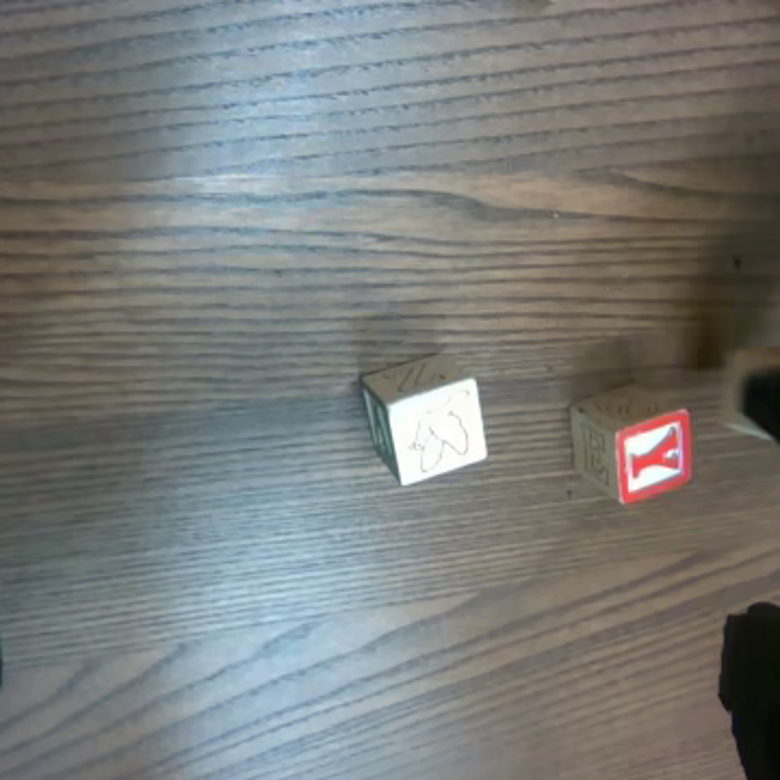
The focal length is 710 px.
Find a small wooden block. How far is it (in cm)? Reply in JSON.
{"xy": [633, 434], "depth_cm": 24.4}
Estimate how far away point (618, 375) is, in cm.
27.3
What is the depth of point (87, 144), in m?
0.20
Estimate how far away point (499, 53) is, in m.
0.22
